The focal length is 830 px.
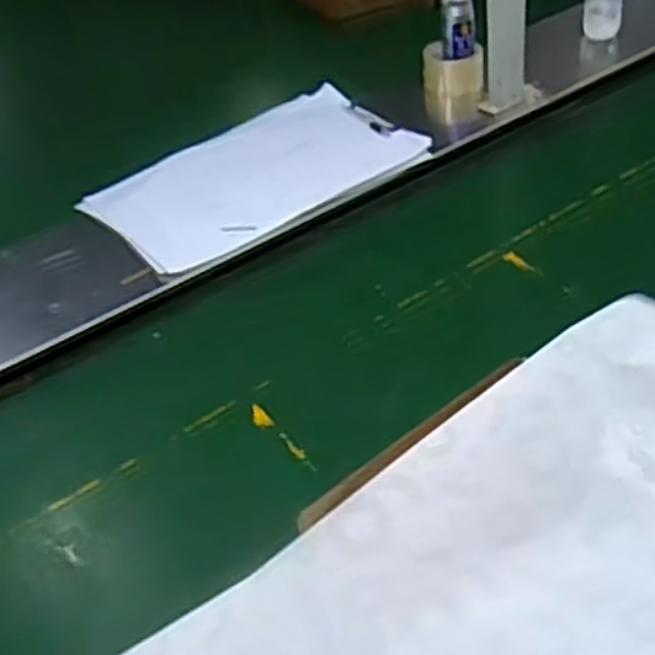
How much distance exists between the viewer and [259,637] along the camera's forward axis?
0.59 meters

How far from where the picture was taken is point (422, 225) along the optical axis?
1.20 meters

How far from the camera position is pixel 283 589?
2.008ft

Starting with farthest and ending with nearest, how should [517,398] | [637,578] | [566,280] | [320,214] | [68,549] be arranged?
[320,214] → [566,280] → [68,549] → [517,398] → [637,578]

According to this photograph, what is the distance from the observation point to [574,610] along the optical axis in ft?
1.62

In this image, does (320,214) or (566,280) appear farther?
(320,214)

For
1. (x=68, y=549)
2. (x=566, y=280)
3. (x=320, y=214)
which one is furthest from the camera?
(x=320, y=214)

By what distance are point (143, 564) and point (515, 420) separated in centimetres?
40.1

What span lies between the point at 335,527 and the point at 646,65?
1.19 m

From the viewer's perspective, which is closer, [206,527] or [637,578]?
[637,578]

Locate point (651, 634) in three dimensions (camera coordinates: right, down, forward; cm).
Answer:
(18.1, 17.2, 43.4)

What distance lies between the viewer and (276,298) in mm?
1089

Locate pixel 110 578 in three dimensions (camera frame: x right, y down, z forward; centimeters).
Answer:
(-20.5, 23.8, 80.2)

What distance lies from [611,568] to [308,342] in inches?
22.00

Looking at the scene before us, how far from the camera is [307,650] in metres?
0.58

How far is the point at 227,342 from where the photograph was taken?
1033 millimetres

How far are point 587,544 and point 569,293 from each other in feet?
1.73

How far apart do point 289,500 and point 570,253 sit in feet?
1.69

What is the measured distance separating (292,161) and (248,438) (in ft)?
1.65

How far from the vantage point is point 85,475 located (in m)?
0.90

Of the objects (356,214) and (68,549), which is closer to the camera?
(68,549)

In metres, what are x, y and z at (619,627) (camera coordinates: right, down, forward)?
(0.170, 0.175, 0.454)

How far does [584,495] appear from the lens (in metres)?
0.60
